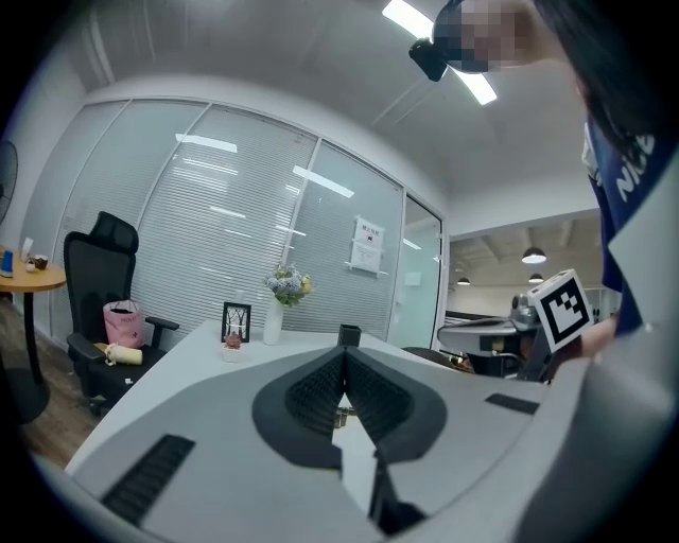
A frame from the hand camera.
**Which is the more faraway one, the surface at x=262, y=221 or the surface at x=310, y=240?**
surface at x=310, y=240

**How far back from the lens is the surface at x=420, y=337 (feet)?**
5.9

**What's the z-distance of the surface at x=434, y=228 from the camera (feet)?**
6.8

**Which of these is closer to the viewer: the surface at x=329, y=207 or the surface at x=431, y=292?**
surface at x=329, y=207

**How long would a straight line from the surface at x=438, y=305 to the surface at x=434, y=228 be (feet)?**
3.6

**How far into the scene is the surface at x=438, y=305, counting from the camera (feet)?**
6.4

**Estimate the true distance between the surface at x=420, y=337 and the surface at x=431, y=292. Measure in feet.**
2.0

